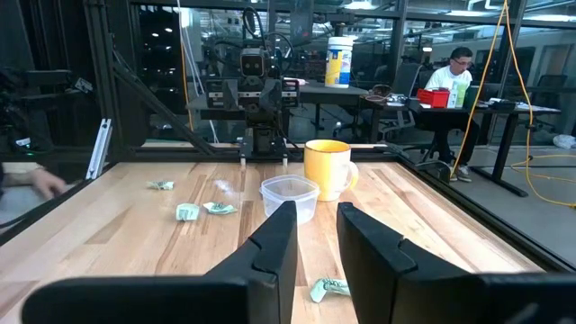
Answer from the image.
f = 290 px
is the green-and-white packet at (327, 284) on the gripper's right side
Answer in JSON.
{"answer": true}
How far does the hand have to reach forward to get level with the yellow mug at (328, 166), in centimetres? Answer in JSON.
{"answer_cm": 38.9}
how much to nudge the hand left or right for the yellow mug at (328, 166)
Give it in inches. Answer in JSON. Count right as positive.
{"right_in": 2.2}
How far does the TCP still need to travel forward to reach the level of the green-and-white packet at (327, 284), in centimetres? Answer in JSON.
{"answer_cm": 17.1}
